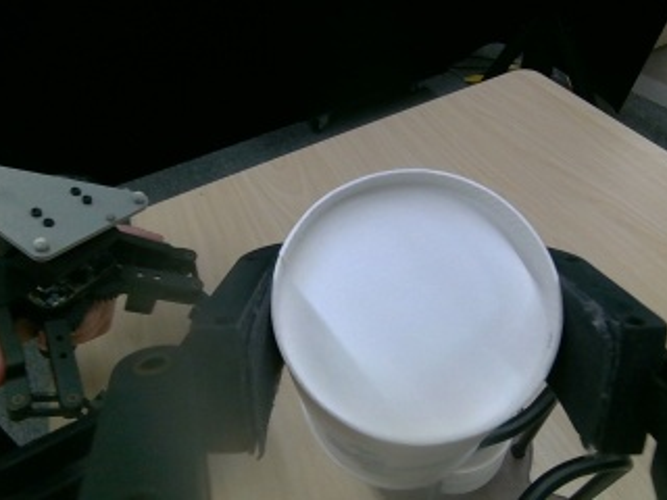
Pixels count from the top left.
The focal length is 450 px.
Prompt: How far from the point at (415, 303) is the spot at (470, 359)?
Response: 1.4 cm

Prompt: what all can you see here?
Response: white round container, black gripper jaws, another robot arm, wooden table, black cables, part of a hand

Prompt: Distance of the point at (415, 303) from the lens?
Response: 8.3 cm

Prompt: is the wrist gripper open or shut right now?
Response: It's partly open, with its jaws apart on either side of a white object.

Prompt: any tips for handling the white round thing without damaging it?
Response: Grip it gently by the sides and keep it level so it doesn't get crushed or tipped.

